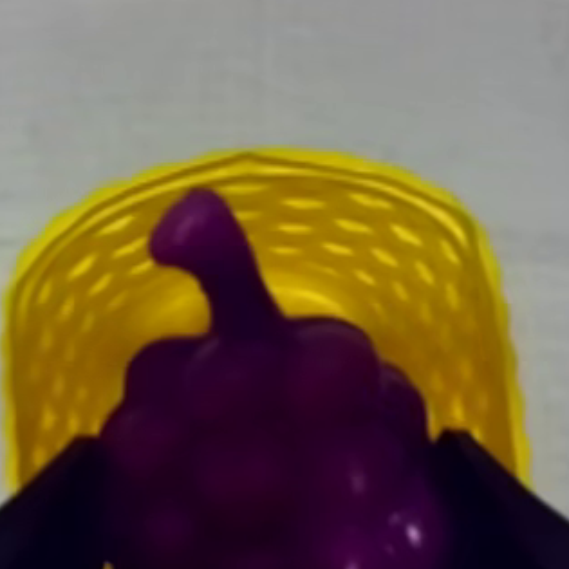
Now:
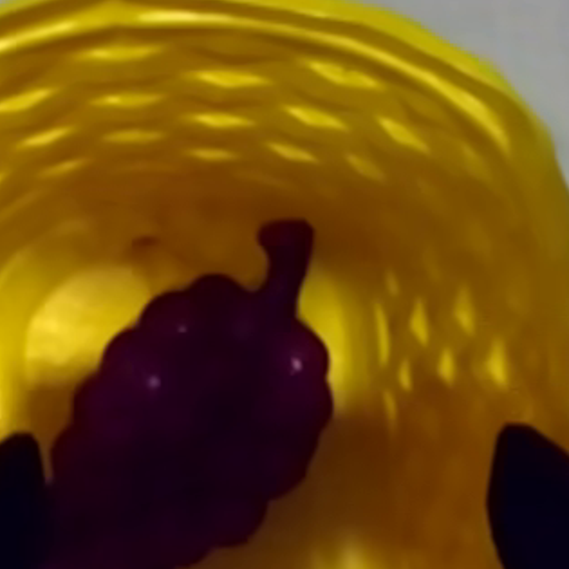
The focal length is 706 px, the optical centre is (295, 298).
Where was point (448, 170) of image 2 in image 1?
[434, 256]
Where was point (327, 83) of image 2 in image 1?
[361, 206]
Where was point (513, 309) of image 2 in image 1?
[473, 334]
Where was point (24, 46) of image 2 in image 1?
[192, 184]
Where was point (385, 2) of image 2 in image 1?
[395, 142]
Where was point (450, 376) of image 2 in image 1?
[440, 383]
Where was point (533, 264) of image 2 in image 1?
[481, 306]
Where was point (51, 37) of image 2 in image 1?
[209, 179]
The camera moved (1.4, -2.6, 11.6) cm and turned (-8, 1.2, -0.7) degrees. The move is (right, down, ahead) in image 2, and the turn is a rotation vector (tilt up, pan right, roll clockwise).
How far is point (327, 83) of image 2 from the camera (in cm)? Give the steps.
Same point in image 1: (361, 206)
Lens distortion: too large to triangulate
Depth by eye ≈ 15.9 cm
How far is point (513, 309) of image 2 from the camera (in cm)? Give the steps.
Same point in image 1: (473, 334)
Lens distortion: too large to triangulate
Depth by eye ≈ 15.6 cm
